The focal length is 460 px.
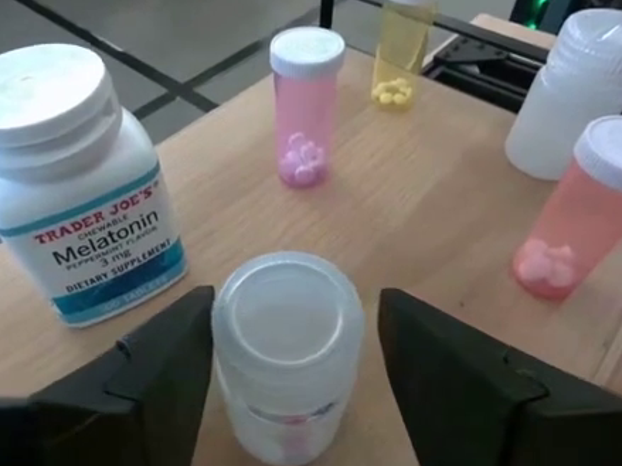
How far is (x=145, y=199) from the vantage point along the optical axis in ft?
0.429

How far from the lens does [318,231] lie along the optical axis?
0.186 metres

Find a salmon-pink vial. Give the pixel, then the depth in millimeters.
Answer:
(592,206), 138 millimeters

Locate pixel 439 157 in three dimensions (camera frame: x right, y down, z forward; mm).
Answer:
(58, -34, 216)

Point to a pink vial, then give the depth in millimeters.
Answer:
(306,106), 176 millimeters

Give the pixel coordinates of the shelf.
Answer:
[431,197]

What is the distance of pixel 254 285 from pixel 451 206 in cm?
12.1

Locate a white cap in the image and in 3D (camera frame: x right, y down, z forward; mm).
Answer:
[286, 333], at (-5, 21, 97)

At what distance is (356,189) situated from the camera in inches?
7.96

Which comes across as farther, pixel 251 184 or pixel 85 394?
pixel 251 184

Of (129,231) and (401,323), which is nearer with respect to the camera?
(401,323)

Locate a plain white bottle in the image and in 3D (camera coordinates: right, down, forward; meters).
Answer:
(581, 72), at (0.096, -0.057, 0.172)

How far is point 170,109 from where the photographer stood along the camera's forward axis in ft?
6.064

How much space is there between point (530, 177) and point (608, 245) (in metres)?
0.062

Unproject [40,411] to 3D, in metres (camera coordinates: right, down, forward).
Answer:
(-0.020, 0.014, 0.033)

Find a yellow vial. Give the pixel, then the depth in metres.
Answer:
(408, 34), 0.214 metres

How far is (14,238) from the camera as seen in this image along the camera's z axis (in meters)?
0.115

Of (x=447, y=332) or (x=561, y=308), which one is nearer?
(x=447, y=332)

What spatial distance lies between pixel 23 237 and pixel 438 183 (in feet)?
0.527

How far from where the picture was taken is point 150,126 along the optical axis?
1.777 m

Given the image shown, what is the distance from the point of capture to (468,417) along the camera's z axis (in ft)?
0.238

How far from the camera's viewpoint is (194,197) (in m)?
0.198

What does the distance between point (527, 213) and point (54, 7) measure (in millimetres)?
3004
